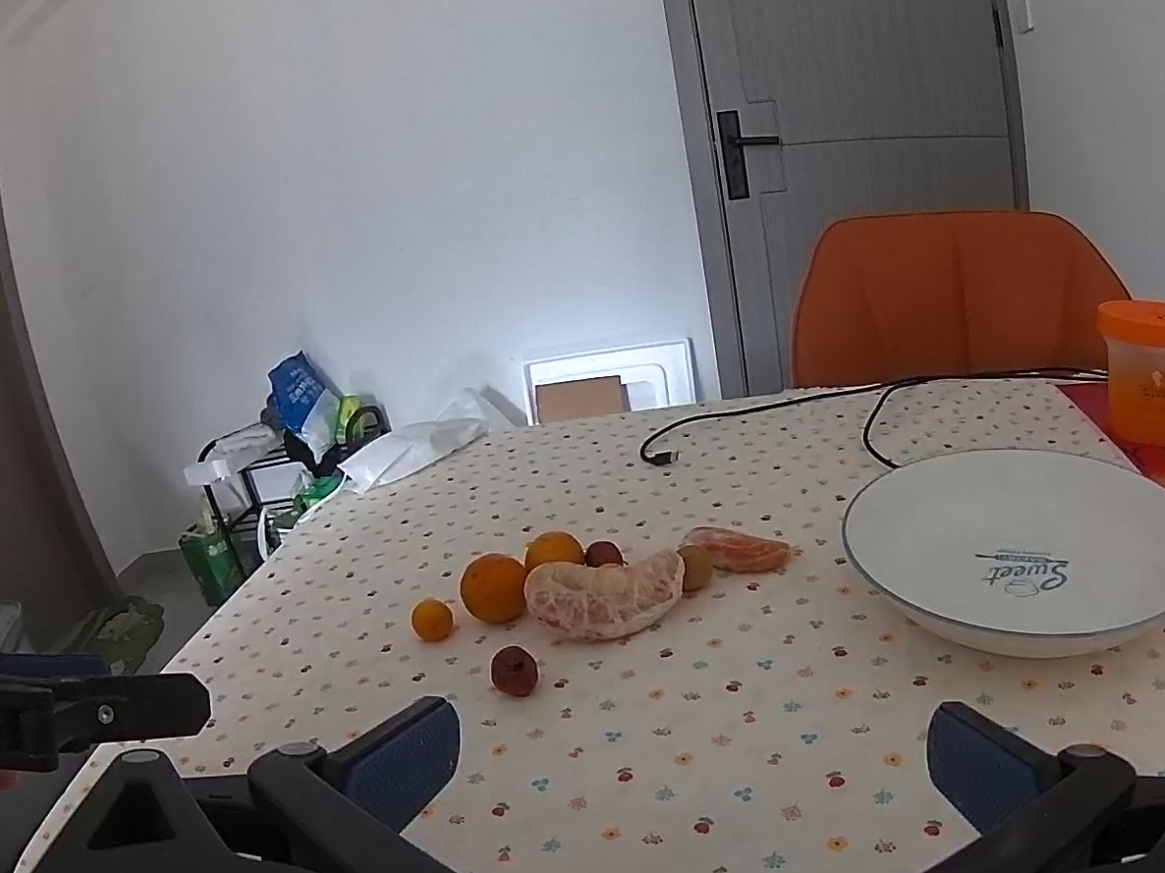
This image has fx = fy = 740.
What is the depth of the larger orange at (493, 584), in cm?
42.9
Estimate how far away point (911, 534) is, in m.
0.417
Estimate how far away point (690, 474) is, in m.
0.587
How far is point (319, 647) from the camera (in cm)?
43.1
